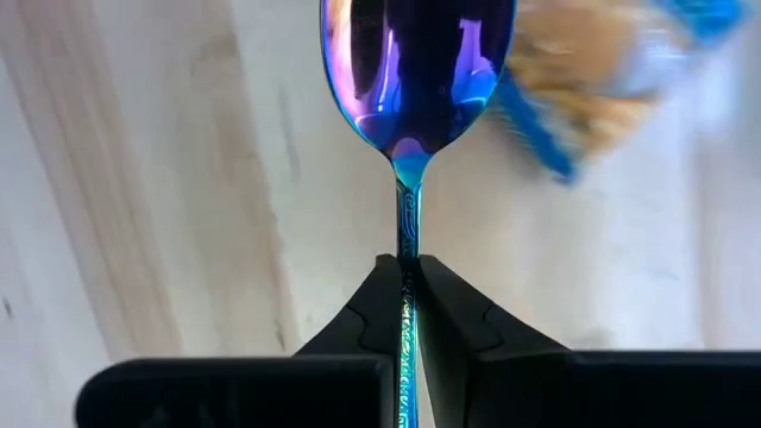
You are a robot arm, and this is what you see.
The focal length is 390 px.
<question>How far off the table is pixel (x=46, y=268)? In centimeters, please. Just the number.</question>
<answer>0.0</answer>
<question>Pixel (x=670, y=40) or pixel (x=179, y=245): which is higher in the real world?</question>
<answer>pixel (x=670, y=40)</answer>
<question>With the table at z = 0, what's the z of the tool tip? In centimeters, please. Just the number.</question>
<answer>4.7</answer>
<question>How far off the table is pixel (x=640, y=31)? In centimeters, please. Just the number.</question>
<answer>3.3</answer>
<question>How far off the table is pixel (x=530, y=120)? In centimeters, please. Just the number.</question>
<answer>1.9</answer>
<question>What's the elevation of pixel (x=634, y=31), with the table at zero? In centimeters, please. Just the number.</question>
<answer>3.3</answer>
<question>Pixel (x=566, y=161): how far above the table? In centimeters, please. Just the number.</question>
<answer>2.2</answer>
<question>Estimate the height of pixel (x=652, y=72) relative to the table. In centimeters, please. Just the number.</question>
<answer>3.1</answer>
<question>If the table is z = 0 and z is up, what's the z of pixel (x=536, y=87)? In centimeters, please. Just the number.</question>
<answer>2.3</answer>
